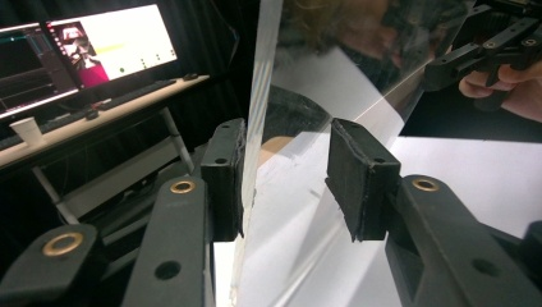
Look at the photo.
The spot at column 96, row 129: how much farther than the spot at column 523, row 58? Report lengths in cm. A rough figure will do.
Answer:
roughly 86cm
How much is the distance from the spot at column 187, row 49 to the spot at column 234, row 211? Report lengths in cm. A rough figure will do.
Answer:
roughly 230cm
Can you see the lit monitor?
Answer:
yes
I'd like the distance from the camera to the paper cup seen at column 26, row 132. Report lengths in cm. A rough figure will do.
Answer:
roughly 104cm
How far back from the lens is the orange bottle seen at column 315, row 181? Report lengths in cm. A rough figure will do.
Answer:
not visible
